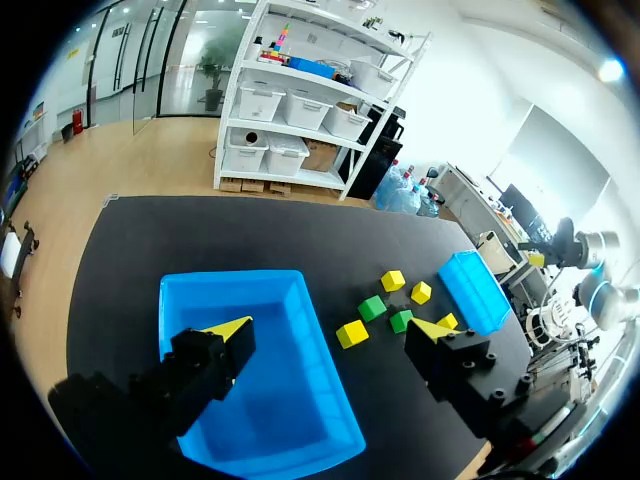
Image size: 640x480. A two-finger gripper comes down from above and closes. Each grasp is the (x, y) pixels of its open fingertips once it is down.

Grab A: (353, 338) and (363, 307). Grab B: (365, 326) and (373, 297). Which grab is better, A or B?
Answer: B

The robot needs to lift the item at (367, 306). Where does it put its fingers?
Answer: [[354, 296], [374, 330]]

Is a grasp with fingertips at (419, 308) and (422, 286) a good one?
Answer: Yes

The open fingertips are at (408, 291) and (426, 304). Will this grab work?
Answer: Yes

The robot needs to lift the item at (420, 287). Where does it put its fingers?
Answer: [[408, 282], [428, 308]]

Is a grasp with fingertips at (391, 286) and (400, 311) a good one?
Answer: No

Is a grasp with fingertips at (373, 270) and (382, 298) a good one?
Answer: No

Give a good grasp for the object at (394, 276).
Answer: [[382, 272], [395, 295]]

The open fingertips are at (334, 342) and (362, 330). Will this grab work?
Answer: Yes

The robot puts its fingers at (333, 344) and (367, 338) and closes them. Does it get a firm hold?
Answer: Yes

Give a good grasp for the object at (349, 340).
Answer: [[323, 334], [372, 335]]

